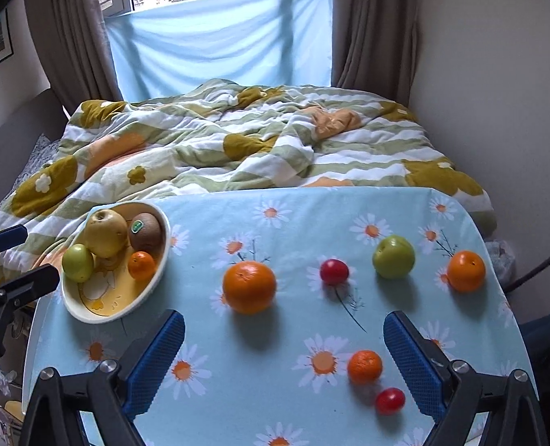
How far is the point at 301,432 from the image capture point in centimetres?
17.9

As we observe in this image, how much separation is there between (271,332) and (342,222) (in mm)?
184

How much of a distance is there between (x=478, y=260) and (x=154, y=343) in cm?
35.0

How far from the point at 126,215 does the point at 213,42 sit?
1.31m

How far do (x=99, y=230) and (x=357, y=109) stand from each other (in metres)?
0.98

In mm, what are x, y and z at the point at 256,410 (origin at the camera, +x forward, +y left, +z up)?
(197, 20, -186)

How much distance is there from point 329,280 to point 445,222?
0.782 ft

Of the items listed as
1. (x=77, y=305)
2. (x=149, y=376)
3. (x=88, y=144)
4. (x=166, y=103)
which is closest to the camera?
(x=149, y=376)

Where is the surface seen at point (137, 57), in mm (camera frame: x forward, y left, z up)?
(1116, 843, 1043)

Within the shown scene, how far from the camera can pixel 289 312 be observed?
268 millimetres

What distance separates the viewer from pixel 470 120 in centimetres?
69.3

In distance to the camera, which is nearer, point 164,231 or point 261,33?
point 164,231

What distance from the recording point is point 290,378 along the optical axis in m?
0.22

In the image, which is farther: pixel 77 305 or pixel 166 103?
pixel 166 103

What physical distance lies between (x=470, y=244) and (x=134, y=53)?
1778 millimetres

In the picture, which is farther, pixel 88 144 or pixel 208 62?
pixel 208 62

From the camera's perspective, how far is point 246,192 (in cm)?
39.9

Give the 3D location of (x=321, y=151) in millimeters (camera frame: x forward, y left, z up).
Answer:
(803, -154, 243)

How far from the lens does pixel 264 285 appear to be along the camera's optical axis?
0.803ft

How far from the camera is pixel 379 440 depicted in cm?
16.2

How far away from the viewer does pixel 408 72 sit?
1.04 m

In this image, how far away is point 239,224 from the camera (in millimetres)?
355

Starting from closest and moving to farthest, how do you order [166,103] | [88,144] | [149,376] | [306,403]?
[149,376]
[306,403]
[88,144]
[166,103]
